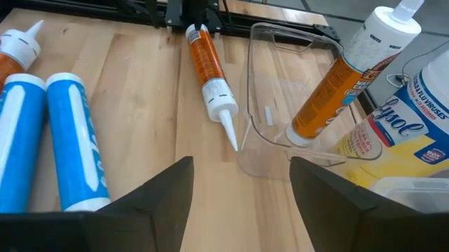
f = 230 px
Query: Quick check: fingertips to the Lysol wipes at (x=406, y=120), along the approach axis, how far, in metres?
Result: 0.147
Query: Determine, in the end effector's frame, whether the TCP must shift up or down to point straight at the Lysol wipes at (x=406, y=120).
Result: down
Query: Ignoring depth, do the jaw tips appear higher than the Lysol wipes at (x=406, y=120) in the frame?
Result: no
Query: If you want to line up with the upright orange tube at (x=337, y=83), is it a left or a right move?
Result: right
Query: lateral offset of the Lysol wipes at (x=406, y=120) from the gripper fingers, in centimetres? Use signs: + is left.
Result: -19.8
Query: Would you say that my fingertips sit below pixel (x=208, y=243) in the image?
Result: no
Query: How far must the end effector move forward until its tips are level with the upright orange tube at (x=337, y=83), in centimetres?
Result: 18.5
